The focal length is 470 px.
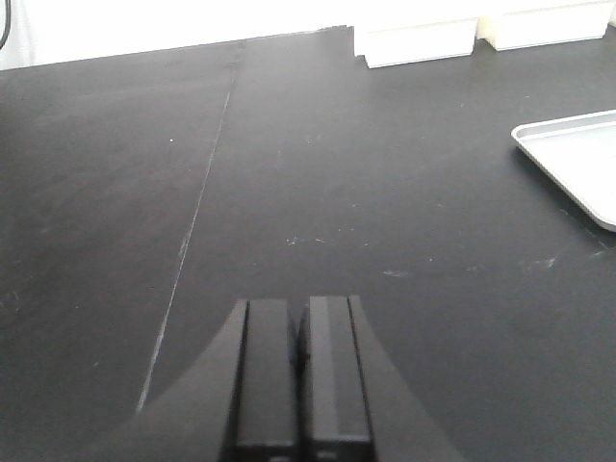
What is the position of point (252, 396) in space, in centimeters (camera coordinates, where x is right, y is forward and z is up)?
(-0.8, 8.2, -3.2)

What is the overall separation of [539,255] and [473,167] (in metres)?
0.111

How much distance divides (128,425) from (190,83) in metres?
0.632

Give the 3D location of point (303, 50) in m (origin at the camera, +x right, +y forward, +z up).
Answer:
(0.006, 0.701, 0.236)

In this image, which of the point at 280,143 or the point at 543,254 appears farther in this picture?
the point at 280,143

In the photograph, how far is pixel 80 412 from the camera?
0.257m

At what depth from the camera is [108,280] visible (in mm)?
341

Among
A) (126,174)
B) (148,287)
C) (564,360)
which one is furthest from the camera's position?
(126,174)

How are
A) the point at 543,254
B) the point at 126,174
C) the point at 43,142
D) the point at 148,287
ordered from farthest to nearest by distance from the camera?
the point at 43,142, the point at 126,174, the point at 148,287, the point at 543,254

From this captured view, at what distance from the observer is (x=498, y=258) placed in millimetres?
308

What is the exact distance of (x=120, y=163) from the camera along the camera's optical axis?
1.598ft

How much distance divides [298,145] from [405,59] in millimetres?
225

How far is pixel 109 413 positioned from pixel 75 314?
88mm

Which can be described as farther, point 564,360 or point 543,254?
point 543,254

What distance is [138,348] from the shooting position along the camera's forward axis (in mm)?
287

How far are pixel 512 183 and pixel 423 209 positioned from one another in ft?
0.247

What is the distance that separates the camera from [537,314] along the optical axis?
0.269 m

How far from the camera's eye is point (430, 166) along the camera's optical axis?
0.405m

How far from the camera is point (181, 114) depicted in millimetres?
571

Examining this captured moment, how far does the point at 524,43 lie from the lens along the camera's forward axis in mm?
588

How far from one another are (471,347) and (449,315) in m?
0.024

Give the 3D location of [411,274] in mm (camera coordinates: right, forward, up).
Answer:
(72, 306, -42)

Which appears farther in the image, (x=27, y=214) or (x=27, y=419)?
(x=27, y=214)
